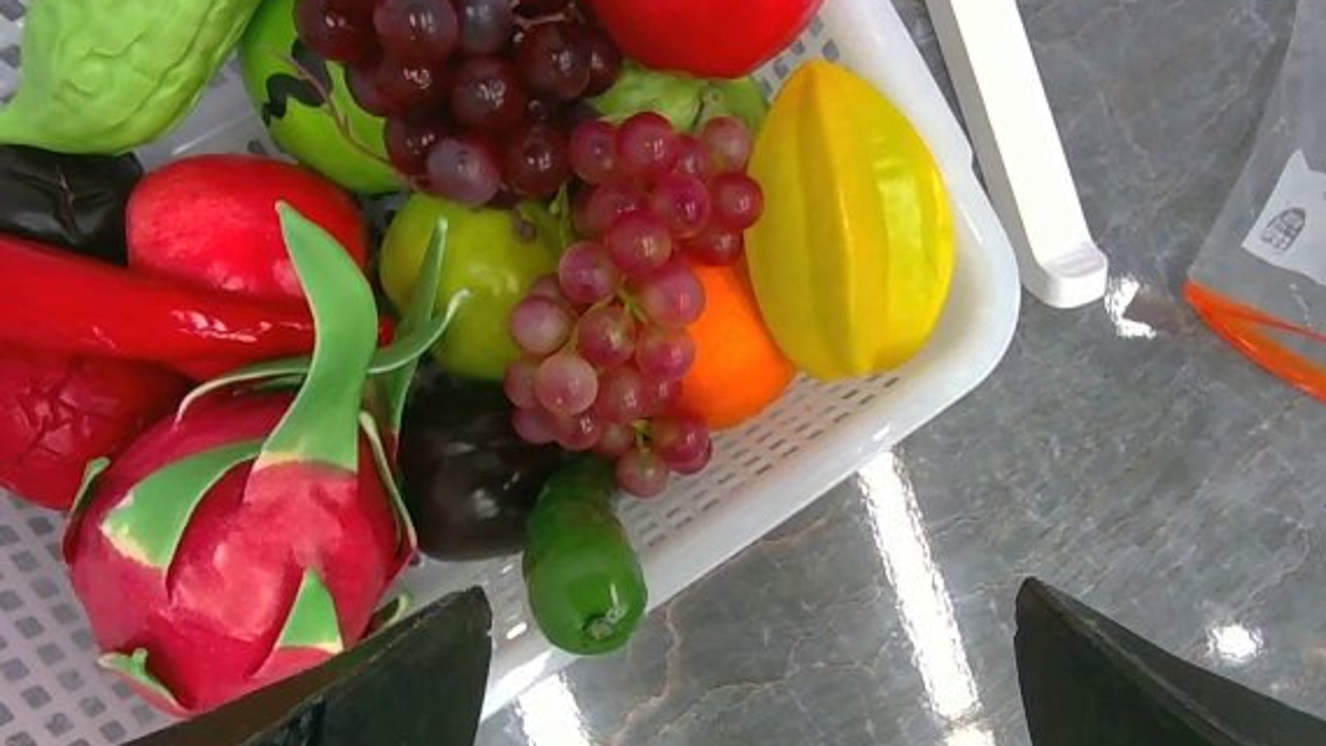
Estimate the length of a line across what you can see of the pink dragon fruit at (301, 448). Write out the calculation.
Real size ≈ 15.1 cm
Opposite edges: (135, 683), (442, 251)
Apparent size = √((442 - 135)² + (683 - 251)²) = 530 px
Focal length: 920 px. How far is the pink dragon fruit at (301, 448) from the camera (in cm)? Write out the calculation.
Distance from the camera = focal length · real size / apparent size = 920 · 15.1 / 530 = 26.2 cm
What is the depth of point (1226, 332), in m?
0.43
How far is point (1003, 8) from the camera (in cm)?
38.1
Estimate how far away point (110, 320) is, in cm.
25.5
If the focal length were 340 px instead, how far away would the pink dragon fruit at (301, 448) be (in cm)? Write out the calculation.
Distance from the camera = focal length · real size / apparent size = 340 · 15.1 / 530 = 9.7 cm
